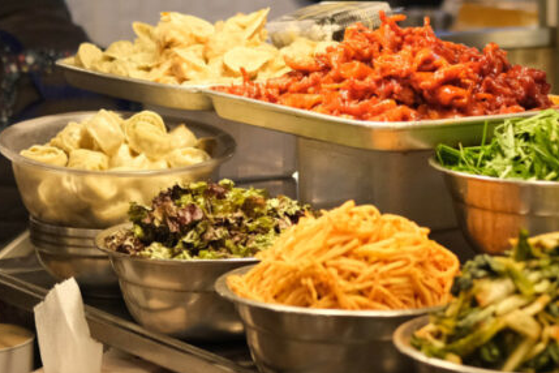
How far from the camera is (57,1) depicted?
4.41m

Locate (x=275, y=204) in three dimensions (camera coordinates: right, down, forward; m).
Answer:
(-0.01, 0.03, 2.62)

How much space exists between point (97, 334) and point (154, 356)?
23 centimetres

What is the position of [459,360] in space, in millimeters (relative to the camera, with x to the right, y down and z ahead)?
(233, 226, 1761)

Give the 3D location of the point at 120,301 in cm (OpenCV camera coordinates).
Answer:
(-32, 23, 283)

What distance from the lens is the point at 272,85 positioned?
9.30 ft

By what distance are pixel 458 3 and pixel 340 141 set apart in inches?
173

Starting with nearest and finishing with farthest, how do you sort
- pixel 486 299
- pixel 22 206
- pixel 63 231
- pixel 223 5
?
pixel 486 299 < pixel 63 231 < pixel 22 206 < pixel 223 5

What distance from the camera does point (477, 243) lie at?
2355 millimetres

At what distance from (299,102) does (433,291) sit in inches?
28.2

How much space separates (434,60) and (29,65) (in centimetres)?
190

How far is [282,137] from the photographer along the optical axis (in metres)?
3.35

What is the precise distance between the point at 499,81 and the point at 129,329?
858mm

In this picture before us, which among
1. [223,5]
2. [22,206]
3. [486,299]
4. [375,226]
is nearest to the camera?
[486,299]

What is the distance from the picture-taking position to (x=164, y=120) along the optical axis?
334 centimetres

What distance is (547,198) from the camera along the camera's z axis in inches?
87.1

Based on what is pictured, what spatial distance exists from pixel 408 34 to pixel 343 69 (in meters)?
0.16

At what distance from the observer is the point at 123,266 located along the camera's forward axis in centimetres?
251

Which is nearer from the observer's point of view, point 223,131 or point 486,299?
point 486,299

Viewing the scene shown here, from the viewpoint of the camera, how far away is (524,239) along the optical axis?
1860 mm

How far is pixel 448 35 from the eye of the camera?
202 inches

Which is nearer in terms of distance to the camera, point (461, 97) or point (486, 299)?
point (486, 299)

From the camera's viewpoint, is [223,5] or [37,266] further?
[223,5]
